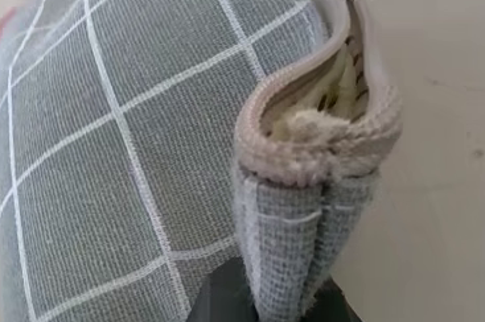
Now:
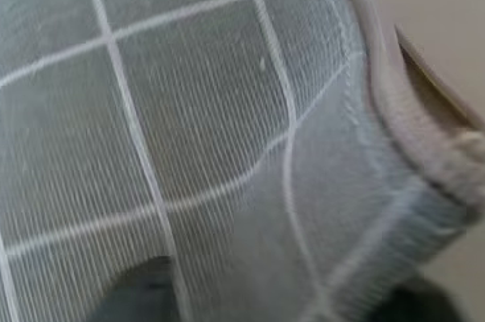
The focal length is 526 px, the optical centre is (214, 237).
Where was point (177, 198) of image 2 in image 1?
moved
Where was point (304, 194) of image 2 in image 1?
moved
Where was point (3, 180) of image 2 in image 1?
moved
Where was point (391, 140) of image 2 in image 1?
moved
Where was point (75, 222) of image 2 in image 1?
moved
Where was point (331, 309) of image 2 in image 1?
moved
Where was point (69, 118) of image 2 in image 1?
moved
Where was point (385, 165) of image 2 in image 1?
moved
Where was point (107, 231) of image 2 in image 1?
moved
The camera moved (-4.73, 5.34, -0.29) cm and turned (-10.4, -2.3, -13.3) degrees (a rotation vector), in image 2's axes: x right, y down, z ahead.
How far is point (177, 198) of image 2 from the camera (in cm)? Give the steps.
In image 1: it moved, so can't triangulate
Depth by eye ≈ 10.4 cm
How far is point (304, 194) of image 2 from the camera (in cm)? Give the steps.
In image 1: it moved, so can't triangulate
Depth by eye ≈ 8.1 cm
